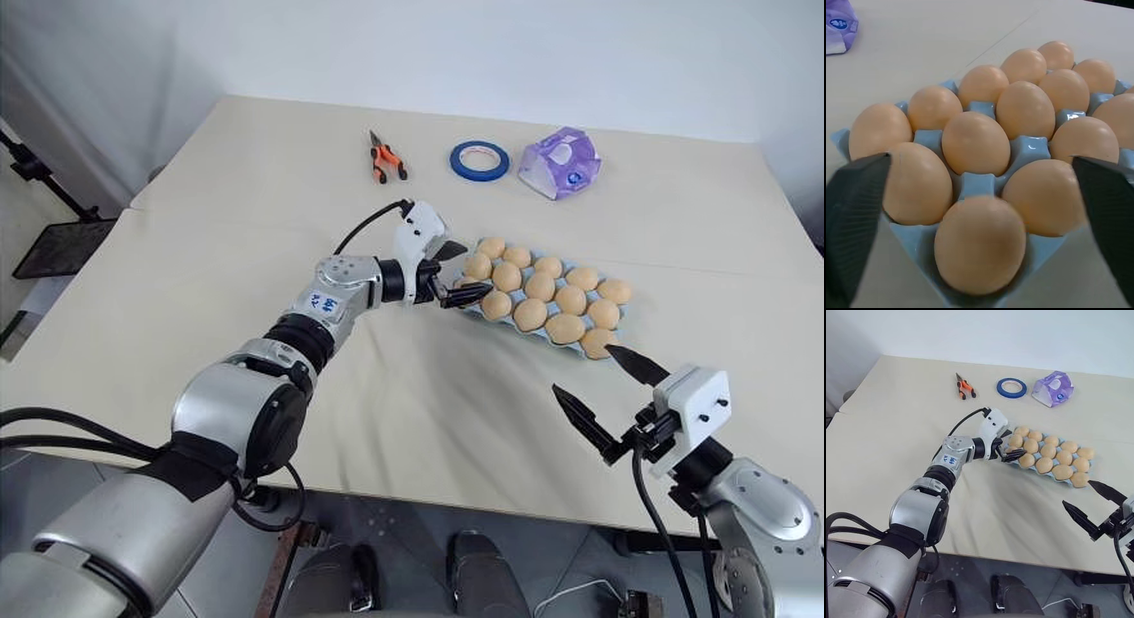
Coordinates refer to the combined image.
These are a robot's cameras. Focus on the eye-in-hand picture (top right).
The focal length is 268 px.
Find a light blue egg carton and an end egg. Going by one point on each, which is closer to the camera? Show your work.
Light blue egg carton: at (978, 184), depth: about 13.7 cm
End egg: at (979, 243), depth: about 10.5 cm
Depths: 10.5 < 13.7
Answer: end egg
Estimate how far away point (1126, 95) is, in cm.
18.8
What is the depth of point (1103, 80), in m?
0.216
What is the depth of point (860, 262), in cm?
7.2
